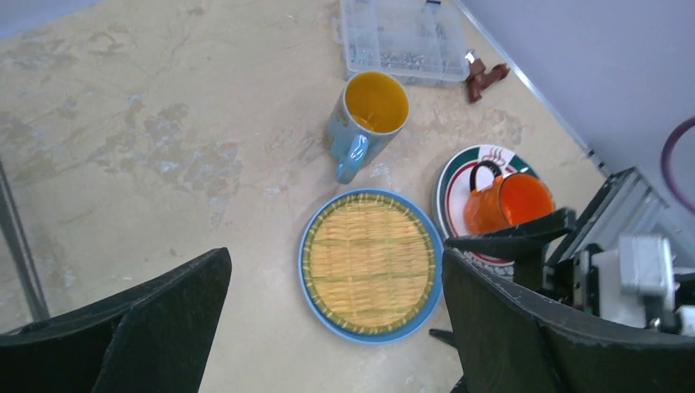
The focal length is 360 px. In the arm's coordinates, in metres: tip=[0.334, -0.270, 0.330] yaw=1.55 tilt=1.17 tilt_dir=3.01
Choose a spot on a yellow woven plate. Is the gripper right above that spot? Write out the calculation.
Yellow woven plate: pixel (368, 253)
Going straight down, the gripper lands at: (276, 294)
Offset right in the picture ~ 0.114 m
Offset up in the picture ~ 0.054 m
Picture right, in the arm's axes = (cos(yaw), sin(yaw)) = (cos(1.55), sin(1.55)) = (0.021, 1.000)
Picture up, in the arm's axes = (-sin(yaw), cos(yaw)) = (-1.000, 0.021)
Move = offset right * picture right + offset up * picture up = 0.114 * (0.021, 1.000) + 0.054 * (-1.000, 0.021) = (-0.052, 0.115) m
Goal = tip + move = (0.334, -0.270) + (-0.052, 0.115) = (0.282, -0.155) m
Length of the move = sqrt((-0.052)**2 + 0.115**2) = 0.126 m
Lined up (within 0.02 m)? 0.126 >= 0.02, so no
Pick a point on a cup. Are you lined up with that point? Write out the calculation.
Cup: pixel (372, 106)
Going straight down, the gripper lands at: (276, 294)
Offset right in the picture ~ 0.098 m
Offset up in the picture ~ 0.233 m
Picture right, in the arm's axes = (cos(yaw), sin(yaw)) = (cos(1.55), sin(1.55)) = (0.021, 1.000)
Picture up, in the arm's axes = (-sin(yaw), cos(yaw)) = (-1.000, 0.021)
Move = offset right * picture right + offset up * picture up = 0.098 * (0.021, 1.000) + 0.233 * (-1.000, 0.021) = (-0.231, 0.103) m
Goal = tip + move = (0.334, -0.270) + (-0.231, 0.103) = (0.103, -0.167) m
Length of the move = sqrt((-0.231)**2 + 0.103**2) = 0.253 m
Lined up (within 0.02 m)? 0.253 >= 0.02, so no
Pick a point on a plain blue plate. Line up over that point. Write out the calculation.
Plain blue plate: pixel (365, 339)
Going straight down, the gripper lands at: (276, 294)
Offset right in the picture ~ 0.107 m
Offset up in the picture ~ -0.052 m
Picture right, in the arm's axes = (cos(yaw), sin(yaw)) = (cos(1.55), sin(1.55)) = (0.021, 1.000)
Picture up, in the arm's axes = (-sin(yaw), cos(yaw)) = (-1.000, 0.021)
Move = offset right * picture right + offset up * picture up = 0.107 * (0.021, 1.000) + (-0.052) * (-1.000, 0.021) = (0.054, 0.106) m
Goal = tip + move = (0.334, -0.270) + (0.054, 0.106) = (0.388, -0.164) m
Length of the move = sqrt(0.054**2 + 0.106**2) = 0.119 m
Lined up before the move (within 0.02 m)? 0.119 >= 0.02, so no
